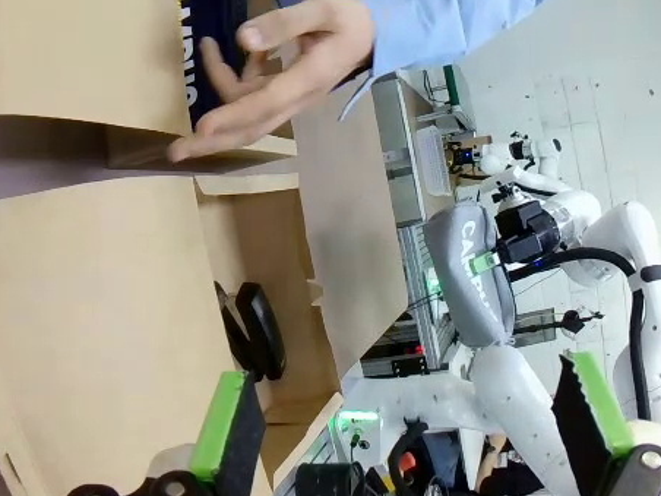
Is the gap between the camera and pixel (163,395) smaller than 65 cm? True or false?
true
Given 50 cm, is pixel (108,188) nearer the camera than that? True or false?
true
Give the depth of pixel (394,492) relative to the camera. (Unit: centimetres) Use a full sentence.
The distance from the camera to pixel (394,492) is 112.8 cm.
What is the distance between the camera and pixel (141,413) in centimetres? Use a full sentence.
Looking through the camera, pixel (141,413) is about 27.4 cm away.
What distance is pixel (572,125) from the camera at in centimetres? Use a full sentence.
Along the camera's viewing axis, pixel (572,125) is 324.0 cm out.
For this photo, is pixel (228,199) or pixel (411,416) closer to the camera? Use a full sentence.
In the depth comparison of pixel (228,199) and pixel (411,416), the closer one is pixel (228,199).
